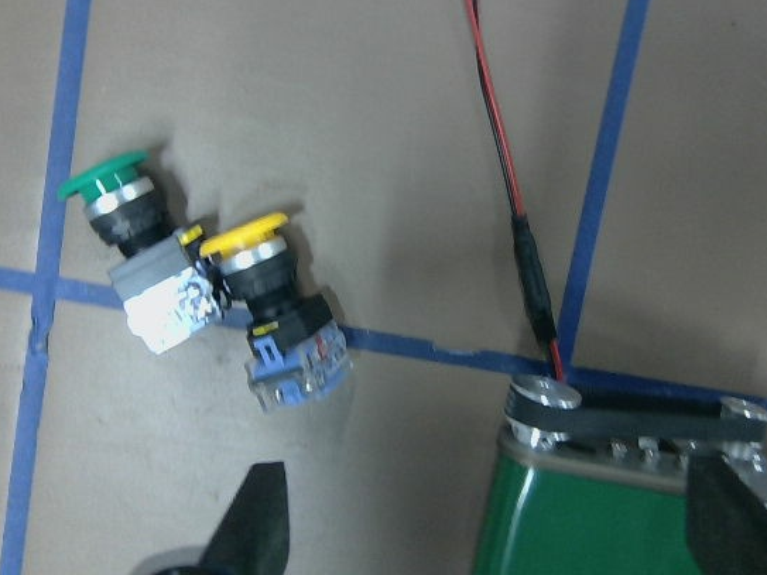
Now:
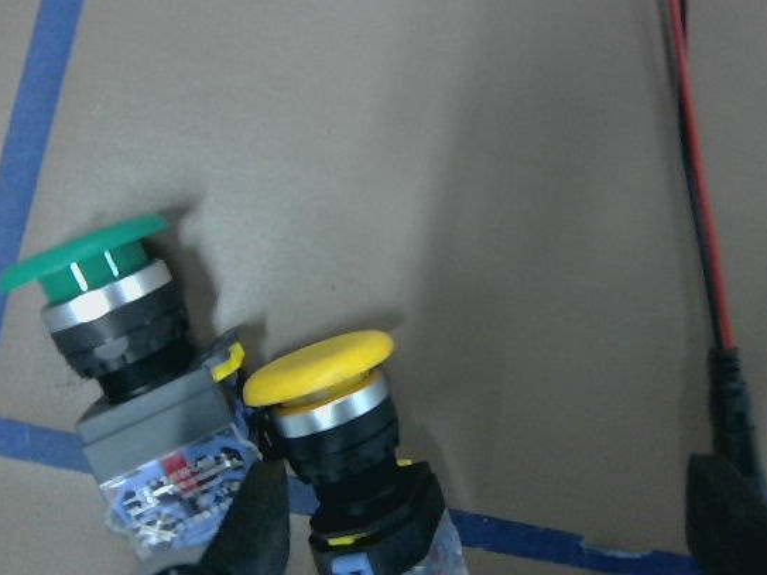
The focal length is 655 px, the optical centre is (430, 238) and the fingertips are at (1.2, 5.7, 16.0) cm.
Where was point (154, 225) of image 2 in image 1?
[139, 155]
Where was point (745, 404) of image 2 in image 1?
[532, 250]
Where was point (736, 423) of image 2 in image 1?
[528, 263]
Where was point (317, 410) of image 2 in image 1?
[241, 256]
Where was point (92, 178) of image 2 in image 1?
[105, 131]
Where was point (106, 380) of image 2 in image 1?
[122, 245]
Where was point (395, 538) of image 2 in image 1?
[288, 327]
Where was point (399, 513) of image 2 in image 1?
[291, 314]
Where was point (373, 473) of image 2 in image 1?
[277, 293]
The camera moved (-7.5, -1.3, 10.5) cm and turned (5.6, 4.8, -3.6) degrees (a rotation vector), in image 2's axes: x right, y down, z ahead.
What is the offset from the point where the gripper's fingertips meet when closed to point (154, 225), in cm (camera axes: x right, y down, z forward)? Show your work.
Match in image 1: (139, 155)
Lens distortion: small
Without the rotation = (139, 155) rotated by (-5.6, -4.8, 3.6) degrees = (78, 197)
Parallax in x = 78 - 154 = -76 px
Pixels from centre = 78 - 430 = -352 px
Depth = (focal length * move right - pixels from centre * move ahead) / parallax = (655 * (-7.5) - (-352) * 10.5) / (-76) = (-4912.5 - (-3696)) / (-76) = -1216.5 / (-76) = 16.0 cm
Right of the camera = (x - centre x) * depth / focal length = (154 - 430) * 16.0 / 655 = -6.7 cm
Down from the camera = (y - centre y) * depth / focal length = (225 - 238) * 16.0 / 655 = -0.3 cm
Offset = (right, down, depth) - fingertips = (-6.7, -0.3, 16.0) - (1.2, 5.7, 16.0) = (-7.9, -6.0, 0.0) cm
Is that point where the fingertips would close? no
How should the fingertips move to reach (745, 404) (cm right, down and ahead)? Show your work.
Match in image 1: (532, 250)
Lens distortion: small
Without the rotation = (532, 250) rotated by (-5.6, -4.8, 3.6) degrees = (474, 319)
Parallax in x = 474 - 745 = -271 px
Pixels from centre = 474 - 430 = 44 px
Depth = (focal length * move right - pixels from centre * move ahead) / parallax = (655 * (-7.5) - 44 * 10.5) / (-271) = (-4912.5 - 462) / (-271) = -5374.5 / (-271) = 19.8 cm
Right of the camera = (x - centre x) * depth / focal length = (745 - 430) * 19.8 / 655 = 9.5 cm
Down from the camera = (y - centre y) * depth / focal length = (404 - 238) * 19.8 / 655 = 5.0 cm
Offset = (right, down, depth) - fingertips = (9.5, 5.0, 19.8) - (1.2, 5.7, 16.0) = (8.3, -0.7, 3.8) cm
Is that point where the fingertips would close? no
